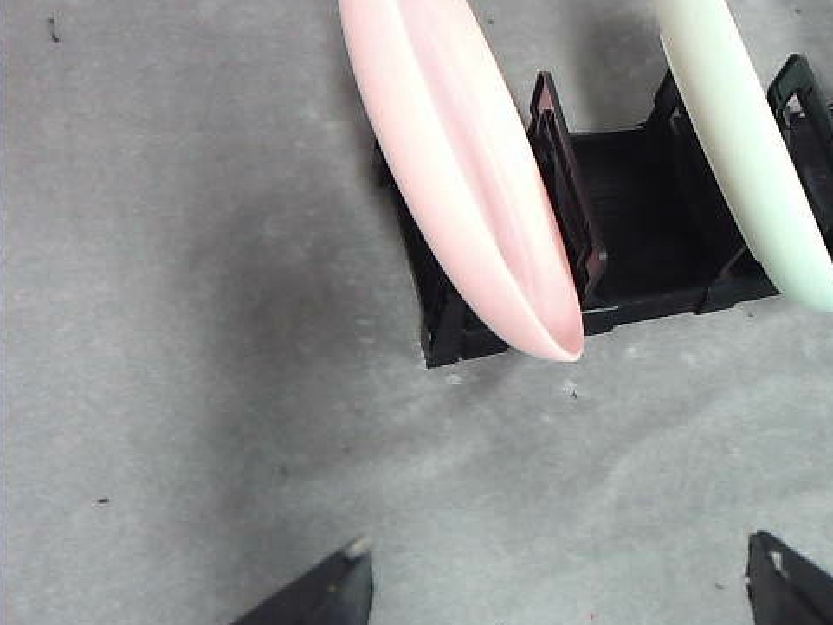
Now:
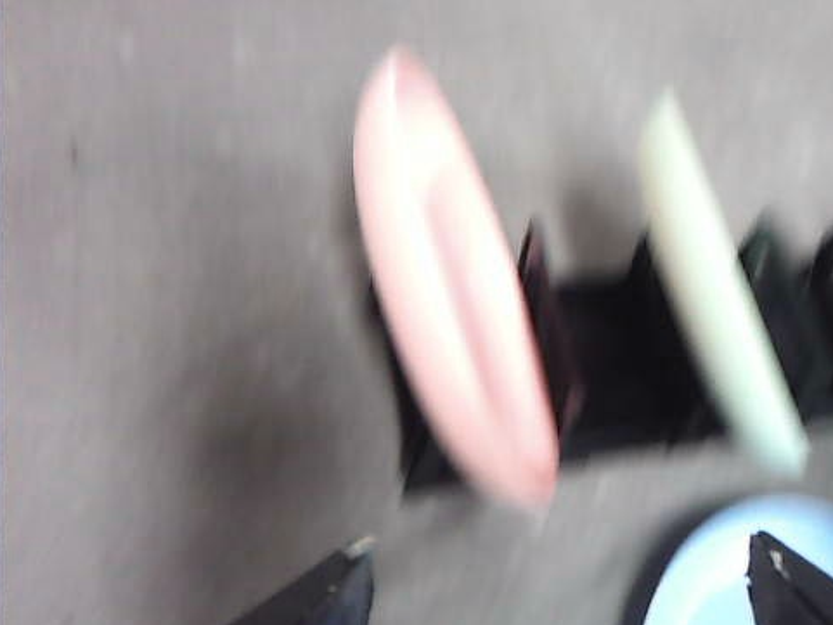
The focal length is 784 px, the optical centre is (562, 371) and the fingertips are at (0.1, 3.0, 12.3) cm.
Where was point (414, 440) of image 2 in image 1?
[434, 309]
